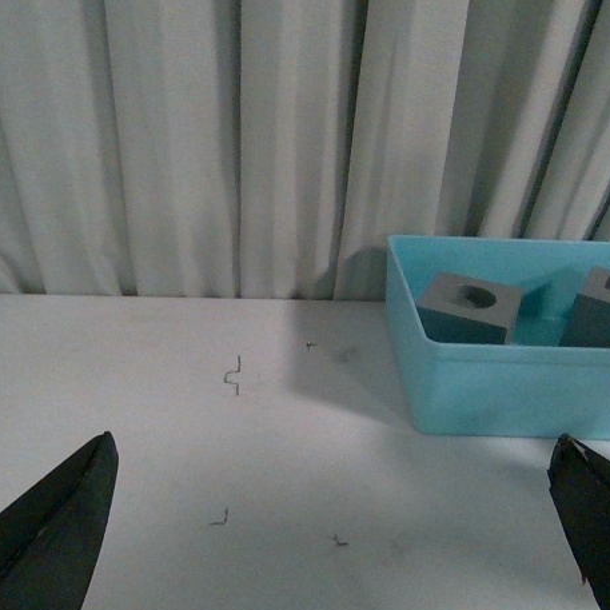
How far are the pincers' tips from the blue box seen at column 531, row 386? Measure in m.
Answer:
0.396 m
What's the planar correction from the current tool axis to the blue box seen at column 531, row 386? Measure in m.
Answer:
0.205 m to the right, then 0.192 m down
